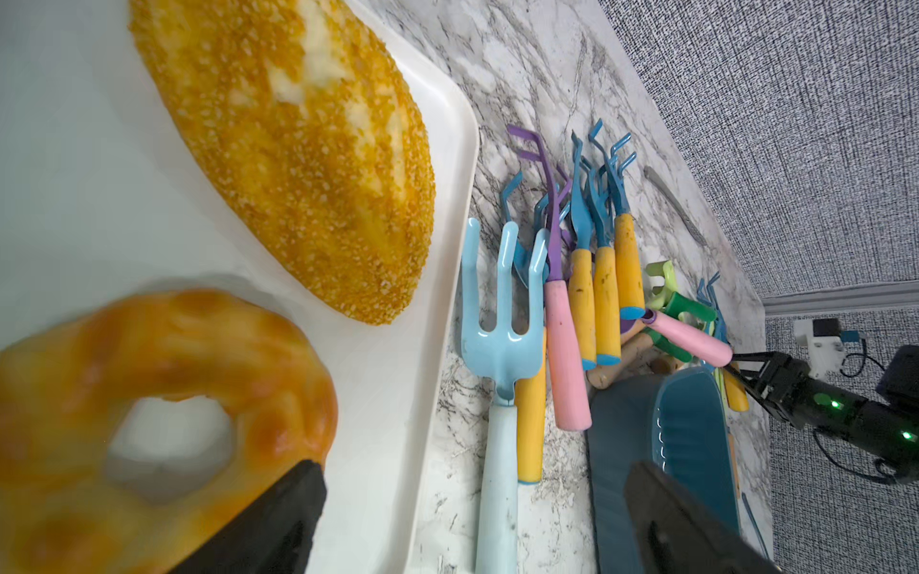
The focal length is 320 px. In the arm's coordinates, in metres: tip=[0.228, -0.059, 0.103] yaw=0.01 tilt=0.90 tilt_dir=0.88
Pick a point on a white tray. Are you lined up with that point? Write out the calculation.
White tray: pixel (116, 220)
Going straight down, the gripper lands at: (356, 421)
Offset right in the picture ≈ -0.095 m
Offset up in the picture ≈ 0.079 m
Picture right, in the arm's axes = (cos(yaw), sin(yaw)) = (cos(0.01), sin(0.01)) = (1.000, 0.010)
Picture up, in the arm's axes = (-sin(yaw), cos(yaw)) = (-0.010, 1.000)
Move = offset right × picture right + offset up × picture up = -0.095 × (1.000, 0.010) + 0.079 × (-0.010, 1.000) = (-0.096, 0.078) m
Goal = tip + move = (0.228, -0.059) + (-0.096, 0.078) = (0.132, 0.019) m
Distance to move = √((-0.096)² + 0.078²) = 0.124 m
Lined up (within 0.02 m)? 0.124 ≥ 0.02, so no
